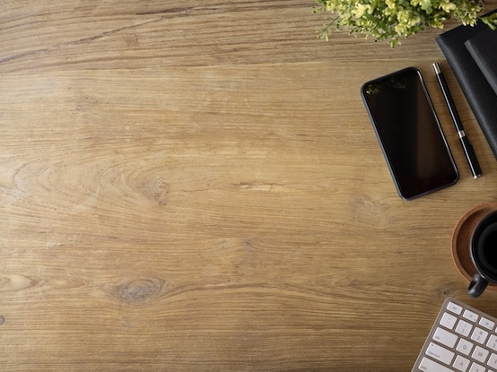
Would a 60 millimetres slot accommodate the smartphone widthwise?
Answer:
No.
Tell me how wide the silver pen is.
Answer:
Approx. 9 millimetres.
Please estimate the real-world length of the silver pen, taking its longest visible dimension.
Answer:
Approx. 141 millimetres.
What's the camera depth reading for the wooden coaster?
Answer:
Approx. 1011 millimetres.
